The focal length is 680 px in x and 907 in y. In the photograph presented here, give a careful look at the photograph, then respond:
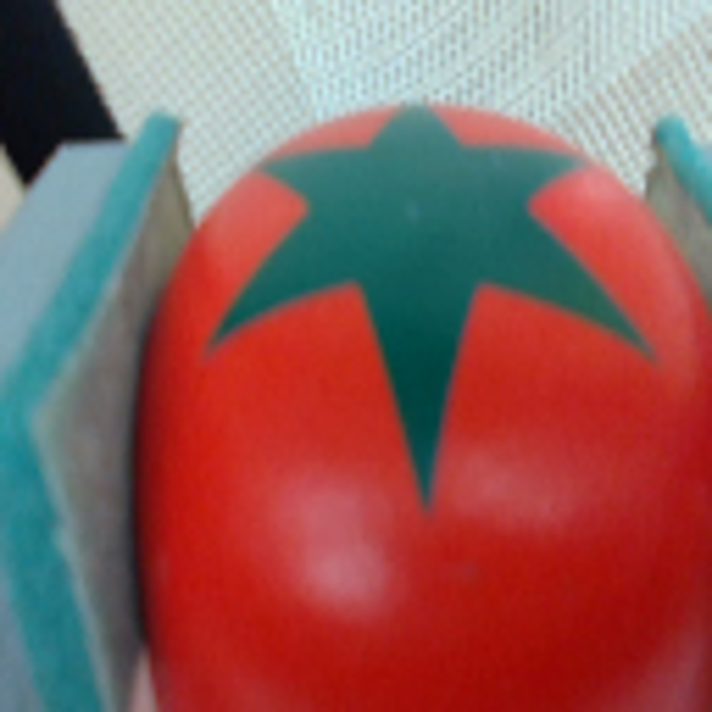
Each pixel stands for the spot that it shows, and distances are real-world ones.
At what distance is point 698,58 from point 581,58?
0.086ft

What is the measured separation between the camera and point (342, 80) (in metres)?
0.149

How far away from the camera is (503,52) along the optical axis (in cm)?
14.9

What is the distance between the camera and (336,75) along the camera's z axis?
0.148 m

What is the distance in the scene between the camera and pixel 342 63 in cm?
14.8

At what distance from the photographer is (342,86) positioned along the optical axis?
0.149 metres

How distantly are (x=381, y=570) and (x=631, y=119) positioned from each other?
0.432 feet

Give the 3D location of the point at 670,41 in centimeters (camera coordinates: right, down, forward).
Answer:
(6.9, -5.3, 15.0)

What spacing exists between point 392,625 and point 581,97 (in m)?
0.128

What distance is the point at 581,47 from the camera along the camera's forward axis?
0.149 m

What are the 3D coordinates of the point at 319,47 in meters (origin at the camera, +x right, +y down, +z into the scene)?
(-0.008, -0.051, 0.146)

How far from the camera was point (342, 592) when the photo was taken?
0.049 meters

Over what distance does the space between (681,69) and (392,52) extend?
0.064 metres

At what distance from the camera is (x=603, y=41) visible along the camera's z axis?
14.9 cm

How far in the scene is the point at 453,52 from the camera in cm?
14.8

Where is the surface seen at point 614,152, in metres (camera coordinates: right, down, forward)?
(0.059, -0.036, 0.156)
